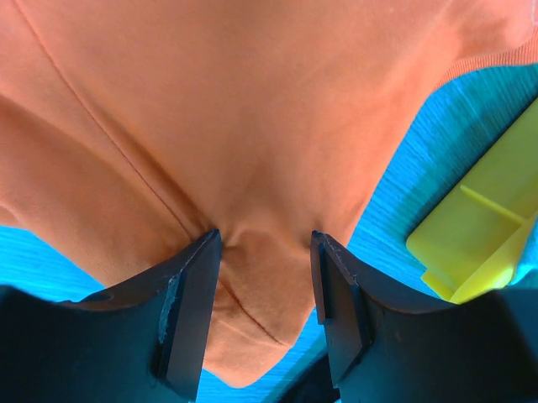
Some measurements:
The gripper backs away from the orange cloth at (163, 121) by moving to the right.
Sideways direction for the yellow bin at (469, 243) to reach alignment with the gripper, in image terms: left.
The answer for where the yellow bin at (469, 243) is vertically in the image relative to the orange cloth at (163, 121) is down.
